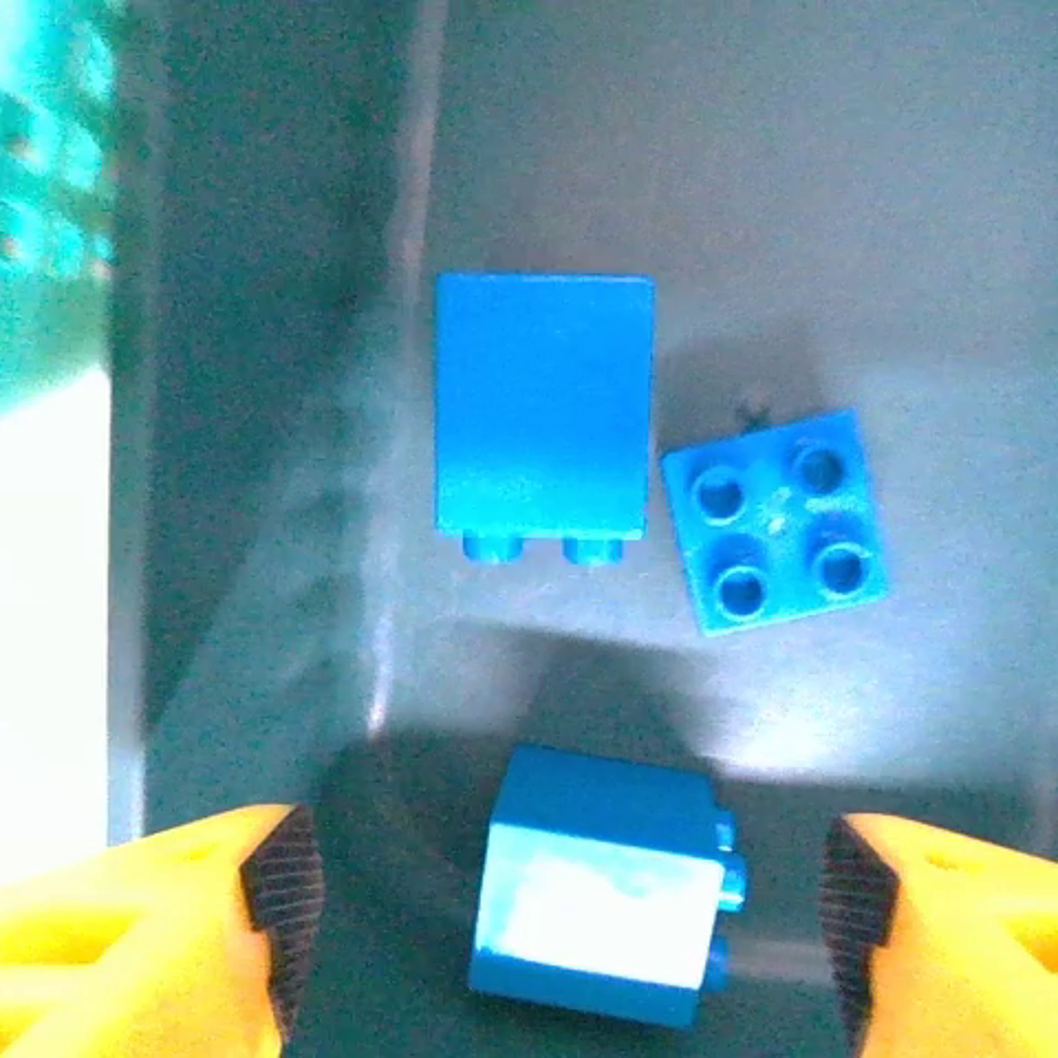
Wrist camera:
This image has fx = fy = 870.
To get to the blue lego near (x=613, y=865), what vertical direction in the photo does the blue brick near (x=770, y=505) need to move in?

Down

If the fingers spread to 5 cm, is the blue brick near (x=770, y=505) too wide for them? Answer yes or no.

No

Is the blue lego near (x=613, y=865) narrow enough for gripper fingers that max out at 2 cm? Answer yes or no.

No

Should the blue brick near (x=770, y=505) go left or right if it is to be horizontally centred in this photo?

Left

